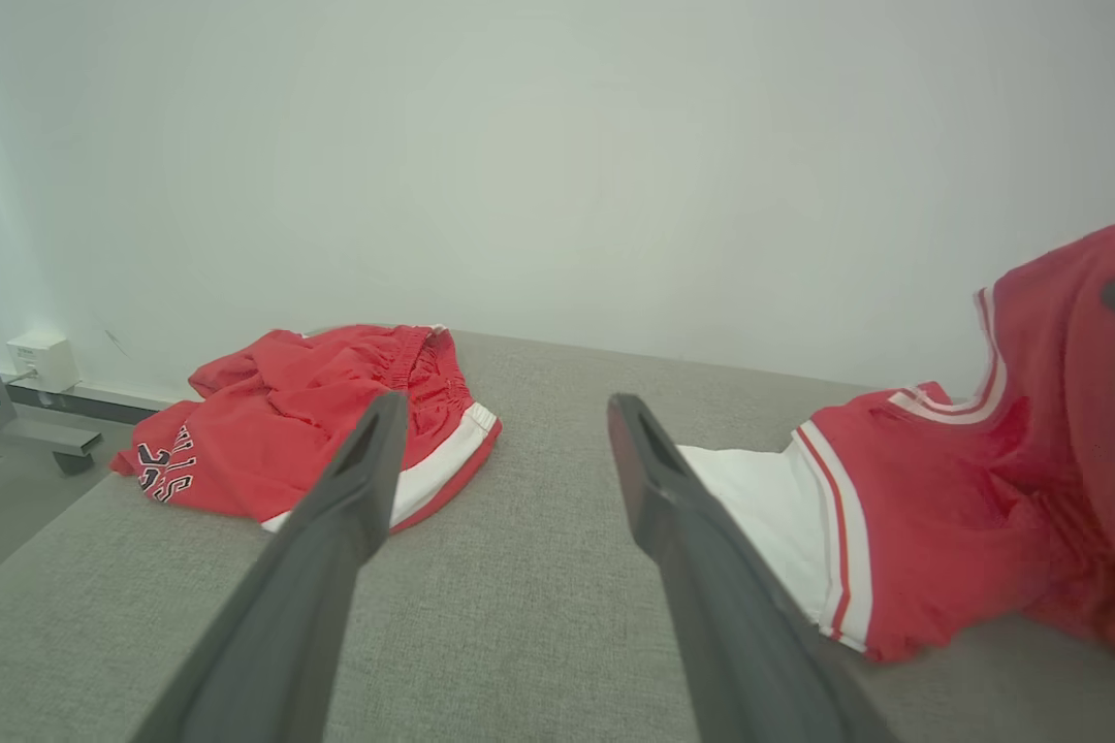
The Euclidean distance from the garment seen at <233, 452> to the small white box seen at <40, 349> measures 794 mm.
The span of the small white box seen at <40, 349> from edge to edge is 99 mm.
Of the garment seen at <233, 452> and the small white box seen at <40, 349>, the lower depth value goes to the garment.
